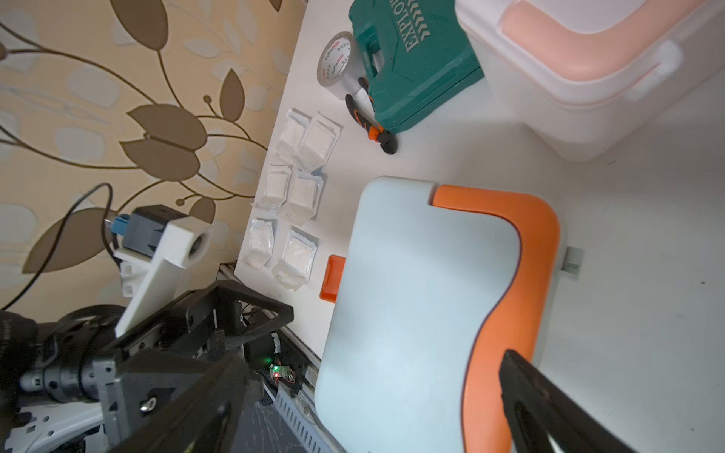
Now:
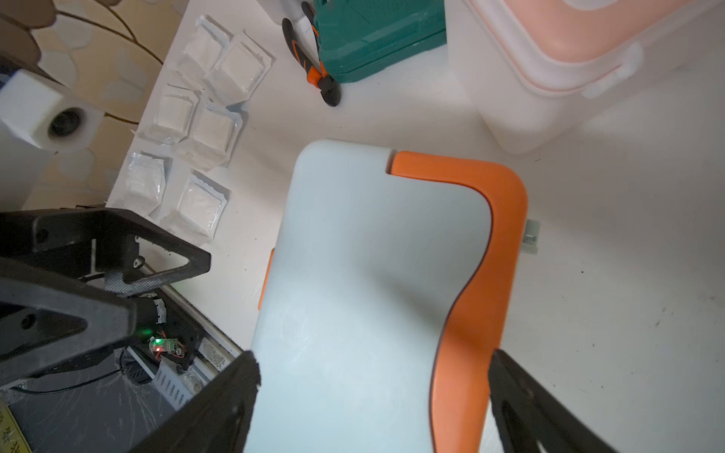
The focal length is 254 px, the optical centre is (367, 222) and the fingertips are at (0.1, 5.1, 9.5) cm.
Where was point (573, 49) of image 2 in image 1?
[594, 67]
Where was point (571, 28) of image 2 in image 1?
[586, 51]
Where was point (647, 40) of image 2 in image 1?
[680, 36]
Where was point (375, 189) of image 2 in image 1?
[421, 219]
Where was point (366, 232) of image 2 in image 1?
[420, 259]
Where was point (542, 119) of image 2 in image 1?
[588, 129]
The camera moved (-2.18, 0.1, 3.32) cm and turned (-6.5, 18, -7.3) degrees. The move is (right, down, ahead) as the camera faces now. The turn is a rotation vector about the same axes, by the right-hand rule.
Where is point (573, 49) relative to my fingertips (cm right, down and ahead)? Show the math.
In image 1: (594, 67)
Lens distortion: small
Corrected for the turn = (594, 67) rotated by (6.5, -18, 7.3) degrees = (504, 84)
Shift in x = 504 − 573 = -69 px
Pixels from centre = 504 − 367 = 137 px
Depth = (focal length × move right − pixels from centre × move ahead) / shift = (254 × (-2.18) − 137 × 3.32) / (-69) = (-553.72 − 454.84) / (-69) = -1008.56 / (-69) = 14.6 cm
Right of the camera ≈ 11.8 cm
Down from the camera ≈ -9.3 cm
Offset = (right, down, depth) − fingertips = (11.8, -9.3, 14.6) − (0.1, 5.1, 9.5) = (11.7, -14.4, 5.1) cm
Between the fingers? no
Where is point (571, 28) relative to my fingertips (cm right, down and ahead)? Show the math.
In image 1: (586, 51)
Lens distortion: small
Corrected for the turn = (586, 51) rotated by (6.5, -18, 7.3) degrees = (501, 68)
Shift in x = 501 − 571 = -70 px
Pixels from centre = 501 − 367 = 134 px
Depth = (focal length × move right − pixels from centre × move ahead) / shift = (254 × (-2.18) − 134 × 3.32) / (-70) = (-553.72 − 444.88) / (-70) = -998.6 / (-70) = 14.3 cm
Right of the camera ≈ 11.5 cm
Down from the camera ≈ -10.2 cm
Offset = (right, down, depth) − fingertips = (11.5, -10.2, 14.3) − (0.1, 5.1, 9.5) = (11.4, -15.3, 4.8) cm
Between the fingers? no
